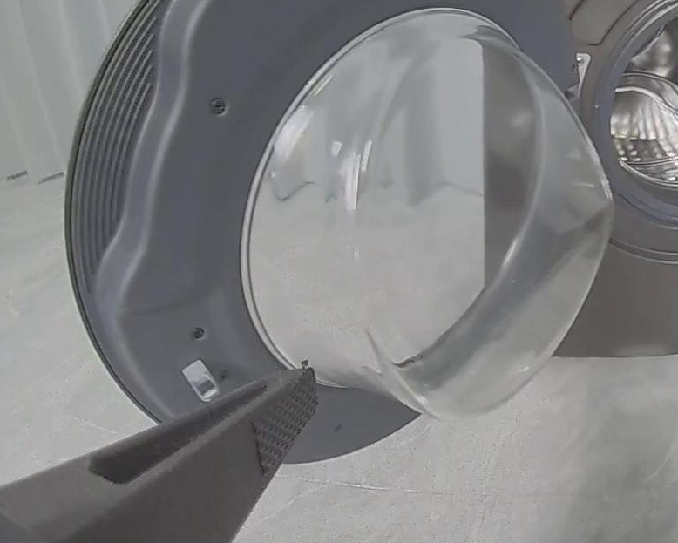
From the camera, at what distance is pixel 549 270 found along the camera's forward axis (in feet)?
1.264

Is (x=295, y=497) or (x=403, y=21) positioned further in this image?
(x=295, y=497)

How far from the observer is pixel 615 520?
519 mm

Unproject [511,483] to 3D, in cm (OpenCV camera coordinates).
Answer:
(21.8, 31.2, 60.8)

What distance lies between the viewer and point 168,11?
190mm

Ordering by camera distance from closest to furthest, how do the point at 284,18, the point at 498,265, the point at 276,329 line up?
the point at 284,18 < the point at 276,329 < the point at 498,265

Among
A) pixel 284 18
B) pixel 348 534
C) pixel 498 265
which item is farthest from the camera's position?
pixel 348 534

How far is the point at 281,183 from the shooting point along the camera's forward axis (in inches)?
9.55

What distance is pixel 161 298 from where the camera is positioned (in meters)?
0.240

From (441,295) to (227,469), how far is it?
1.085 ft

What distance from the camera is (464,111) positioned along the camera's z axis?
0.303m

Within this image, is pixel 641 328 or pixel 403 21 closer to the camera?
pixel 403 21

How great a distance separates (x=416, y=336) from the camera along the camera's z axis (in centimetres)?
40.7

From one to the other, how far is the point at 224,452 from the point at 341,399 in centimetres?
27.7

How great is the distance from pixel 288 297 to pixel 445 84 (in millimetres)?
165

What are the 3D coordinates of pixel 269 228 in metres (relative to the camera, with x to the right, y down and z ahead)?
(-0.037, -0.022, 0.253)

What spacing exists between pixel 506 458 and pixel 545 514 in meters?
0.101

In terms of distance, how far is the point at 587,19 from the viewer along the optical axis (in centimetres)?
37.3

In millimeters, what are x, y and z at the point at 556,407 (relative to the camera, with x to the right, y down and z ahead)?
(323, 232, 671)

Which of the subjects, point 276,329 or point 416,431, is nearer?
point 276,329

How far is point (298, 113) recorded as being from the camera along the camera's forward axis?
0.231 meters

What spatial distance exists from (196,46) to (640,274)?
62.0 cm

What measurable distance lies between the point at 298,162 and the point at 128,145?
0.082 metres
